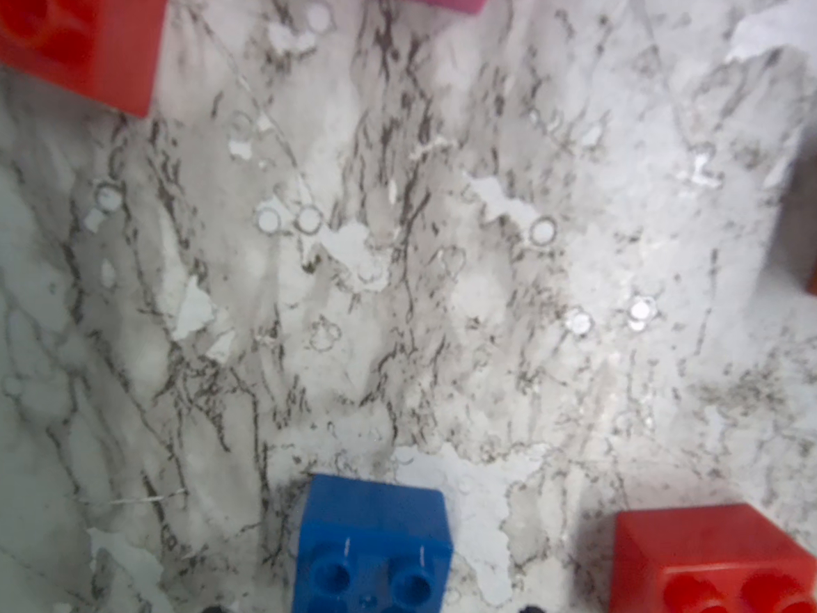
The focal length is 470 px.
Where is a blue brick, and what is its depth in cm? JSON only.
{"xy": [373, 550], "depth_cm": 9.1}
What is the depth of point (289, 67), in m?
0.082
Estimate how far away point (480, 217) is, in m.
0.089
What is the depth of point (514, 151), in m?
0.086
